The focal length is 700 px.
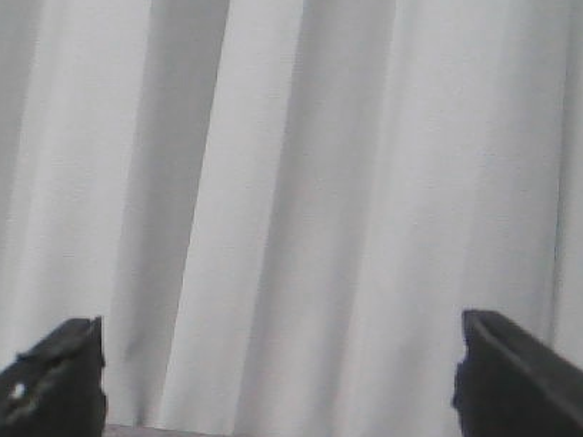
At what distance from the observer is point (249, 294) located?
0.673 meters

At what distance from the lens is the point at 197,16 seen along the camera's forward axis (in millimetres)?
651

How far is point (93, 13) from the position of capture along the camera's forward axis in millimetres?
644

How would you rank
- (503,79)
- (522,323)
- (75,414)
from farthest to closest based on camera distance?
1. (522,323)
2. (503,79)
3. (75,414)

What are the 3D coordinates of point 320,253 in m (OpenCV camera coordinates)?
(0.029, 0.034, 0.690)

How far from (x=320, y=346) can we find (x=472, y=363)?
604 mm

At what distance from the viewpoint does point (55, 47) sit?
66.2cm

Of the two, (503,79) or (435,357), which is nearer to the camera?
(503,79)

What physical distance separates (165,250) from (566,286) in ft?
1.285

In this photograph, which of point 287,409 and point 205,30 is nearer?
point 205,30

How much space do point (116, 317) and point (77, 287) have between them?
48mm

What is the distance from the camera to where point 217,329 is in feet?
2.245

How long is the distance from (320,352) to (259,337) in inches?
2.51

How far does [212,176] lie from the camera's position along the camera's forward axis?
0.660m

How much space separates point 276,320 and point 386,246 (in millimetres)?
130

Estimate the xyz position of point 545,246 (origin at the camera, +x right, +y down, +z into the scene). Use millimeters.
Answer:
(238, 26, 668)

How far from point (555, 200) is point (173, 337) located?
390 mm

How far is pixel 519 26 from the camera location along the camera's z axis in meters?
0.621

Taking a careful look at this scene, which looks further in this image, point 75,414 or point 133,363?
point 133,363

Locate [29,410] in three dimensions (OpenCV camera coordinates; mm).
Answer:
(-30, 22, 81)

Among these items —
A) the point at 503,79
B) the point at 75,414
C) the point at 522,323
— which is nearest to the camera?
the point at 75,414

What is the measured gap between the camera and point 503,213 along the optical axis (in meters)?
0.649

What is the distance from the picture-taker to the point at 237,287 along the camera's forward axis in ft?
2.206
